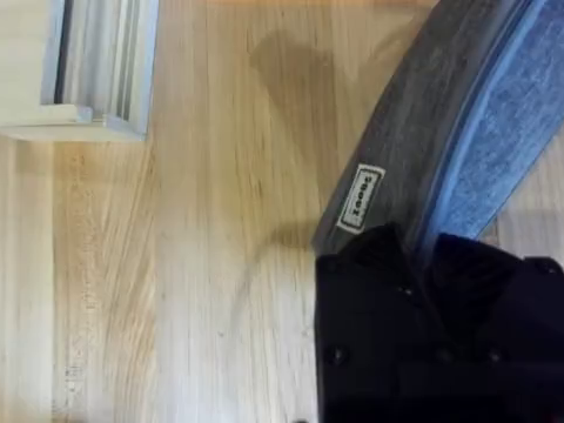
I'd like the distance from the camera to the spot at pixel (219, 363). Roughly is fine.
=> 12 in
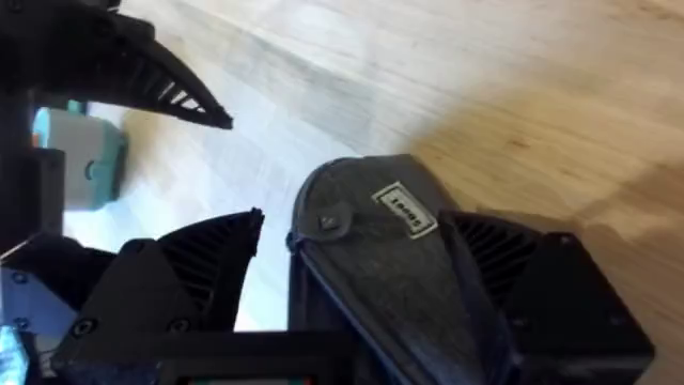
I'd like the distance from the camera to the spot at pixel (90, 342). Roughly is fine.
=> 4 in
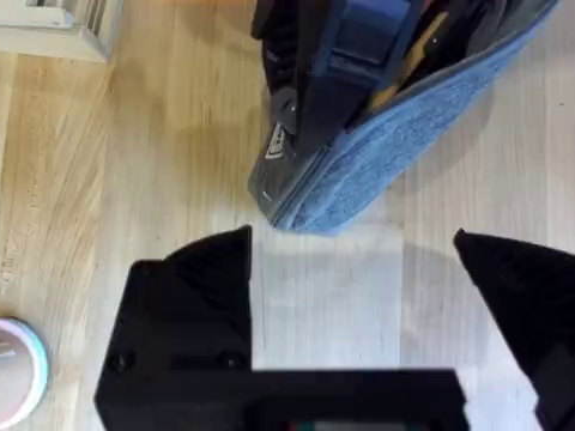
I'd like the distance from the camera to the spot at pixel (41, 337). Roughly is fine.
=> 13 in
